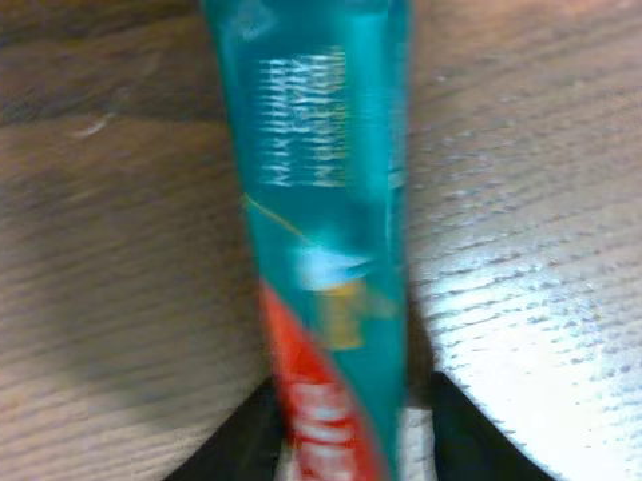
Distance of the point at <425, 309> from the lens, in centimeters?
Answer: 9.3 centimeters.
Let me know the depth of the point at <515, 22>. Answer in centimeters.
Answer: 7.6 centimeters.
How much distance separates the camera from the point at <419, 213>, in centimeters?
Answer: 8.7 centimeters.
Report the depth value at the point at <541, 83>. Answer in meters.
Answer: 0.079 meters.
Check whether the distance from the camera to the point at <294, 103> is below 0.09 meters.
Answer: Yep.
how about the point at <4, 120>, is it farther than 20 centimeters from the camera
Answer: Nope.
